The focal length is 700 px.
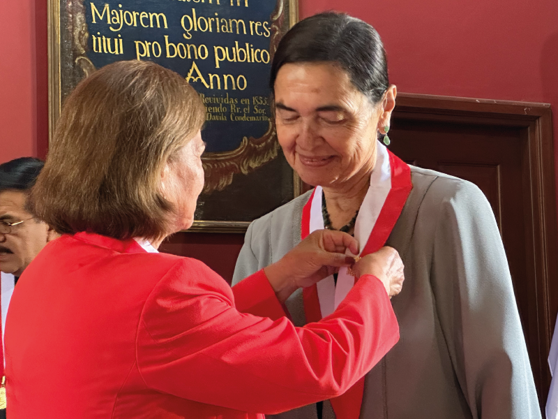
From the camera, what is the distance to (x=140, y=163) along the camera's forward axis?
3.70 feet

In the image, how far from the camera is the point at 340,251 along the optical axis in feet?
5.14

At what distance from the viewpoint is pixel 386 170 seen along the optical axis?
64.5 inches

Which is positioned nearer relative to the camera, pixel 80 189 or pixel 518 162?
pixel 80 189

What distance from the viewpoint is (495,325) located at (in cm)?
142

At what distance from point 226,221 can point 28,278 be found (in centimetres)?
170

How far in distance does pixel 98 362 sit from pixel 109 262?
157 mm

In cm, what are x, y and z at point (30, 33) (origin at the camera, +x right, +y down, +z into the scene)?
(-97, -69, 273)

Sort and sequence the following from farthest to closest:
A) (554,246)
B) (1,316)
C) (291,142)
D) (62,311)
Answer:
1. (554,246)
2. (1,316)
3. (291,142)
4. (62,311)

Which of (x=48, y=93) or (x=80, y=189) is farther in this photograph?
(x=48, y=93)

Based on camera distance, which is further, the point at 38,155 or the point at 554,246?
the point at 554,246

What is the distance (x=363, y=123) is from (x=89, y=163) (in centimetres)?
68

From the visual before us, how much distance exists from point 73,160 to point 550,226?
284 cm

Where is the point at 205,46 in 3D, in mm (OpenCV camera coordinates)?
(-308, -681, 2919)

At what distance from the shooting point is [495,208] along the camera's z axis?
349cm

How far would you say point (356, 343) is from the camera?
1156 millimetres

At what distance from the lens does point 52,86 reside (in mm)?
2667

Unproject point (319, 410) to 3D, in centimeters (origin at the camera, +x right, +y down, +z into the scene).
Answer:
(9, 46, 161)

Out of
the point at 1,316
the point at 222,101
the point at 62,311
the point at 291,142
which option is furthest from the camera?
the point at 222,101

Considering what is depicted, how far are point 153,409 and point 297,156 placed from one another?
75 cm

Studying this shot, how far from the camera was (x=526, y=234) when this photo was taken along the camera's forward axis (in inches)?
137

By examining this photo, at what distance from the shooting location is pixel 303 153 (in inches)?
62.9

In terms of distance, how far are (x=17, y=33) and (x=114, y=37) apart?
36cm
